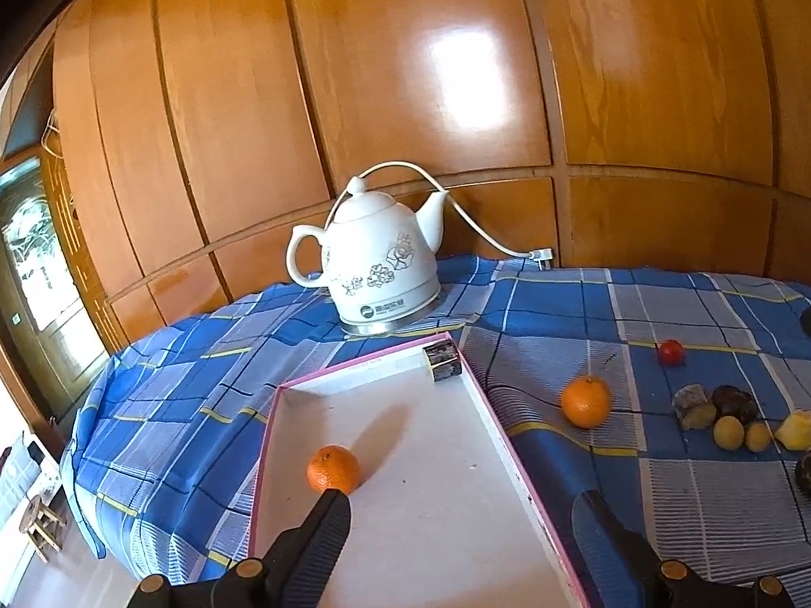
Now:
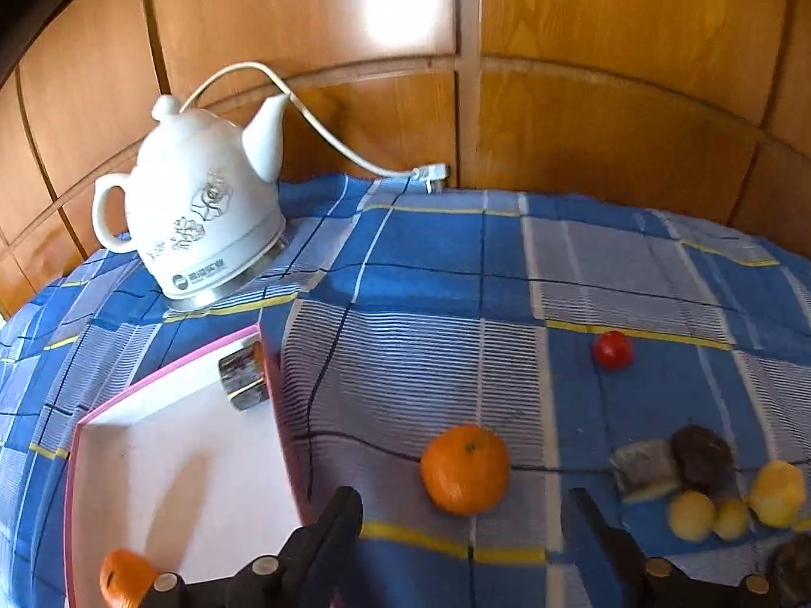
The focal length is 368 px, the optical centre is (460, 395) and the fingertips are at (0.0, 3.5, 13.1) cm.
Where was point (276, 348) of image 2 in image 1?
[456, 350]
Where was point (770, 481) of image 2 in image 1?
[790, 422]
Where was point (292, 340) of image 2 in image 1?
[467, 347]
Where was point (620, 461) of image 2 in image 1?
[677, 399]
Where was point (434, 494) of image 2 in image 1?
[569, 413]
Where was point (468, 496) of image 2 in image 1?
[590, 407]
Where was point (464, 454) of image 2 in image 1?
[586, 384]
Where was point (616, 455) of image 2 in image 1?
[674, 397]
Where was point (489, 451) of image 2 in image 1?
[601, 385]
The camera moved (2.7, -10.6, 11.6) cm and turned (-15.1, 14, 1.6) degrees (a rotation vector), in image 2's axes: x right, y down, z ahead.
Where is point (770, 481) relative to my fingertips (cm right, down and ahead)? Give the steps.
Match in image 1: (790, 422)
Lens distortion: too large to triangulate
Depth by eye ~ 16.3 cm
Right of the camera ~ 19.3 cm
Down from the camera ~ 5.4 cm
Offset = (right, down, depth) - fingertips = (19.3, 5.4, 16.3) - (0.0, 3.5, 13.1) = (19.3, 1.9, 3.2) cm
If I closed now, would that point be between the fingertips? no
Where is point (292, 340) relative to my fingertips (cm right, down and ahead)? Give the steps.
Match in image 1: (467, 347)
Lens distortion: small
With the camera's turn undone = (467, 347) rotated by (15.1, -14, -1.6) degrees = (369, 240)
Shift in y = 240 - 340 = -100 px
Pixels from centre = 240 - 395 = -155 px
Depth = (focal length * move down - pixels from centre * move ahead) / shift = (368 * (-10.6) - (-155) * 11.6) / (-100) = (-3900.8 - (-1798)) / (-100) = -2102.8 / (-100) = 21.0 cm
Right of the camera ~ -10.4 cm
Down from the camera ~ -3.4 cm
Offset = (right, down, depth) - fingertips = (-10.4, -3.4, 21.0) - (0.0, 3.5, 13.1) = (-10.4, -6.9, 7.9) cm
If I closed now, would that point be between the fingertips? no
